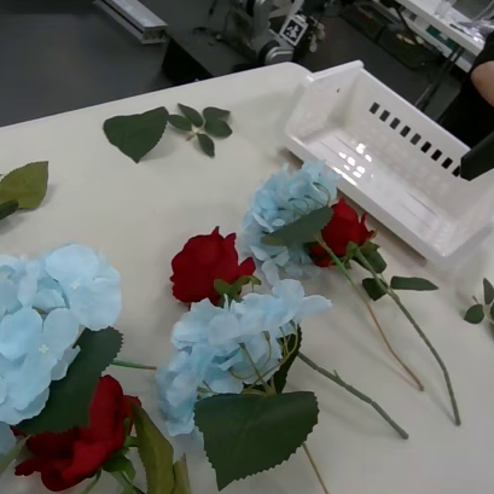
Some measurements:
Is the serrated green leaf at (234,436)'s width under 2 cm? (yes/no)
No
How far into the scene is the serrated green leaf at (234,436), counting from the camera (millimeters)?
312 mm
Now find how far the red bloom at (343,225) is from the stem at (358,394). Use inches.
8.2 in
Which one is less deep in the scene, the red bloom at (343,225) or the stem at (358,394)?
The stem
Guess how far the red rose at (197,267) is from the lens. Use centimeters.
45.6 cm
